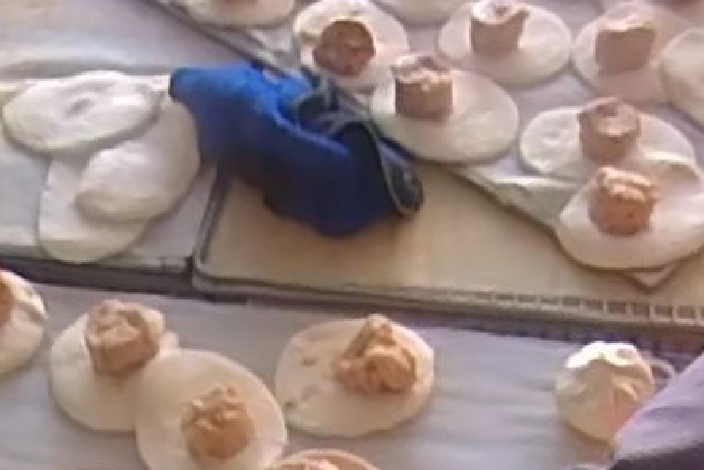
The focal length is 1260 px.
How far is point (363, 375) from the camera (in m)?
0.739
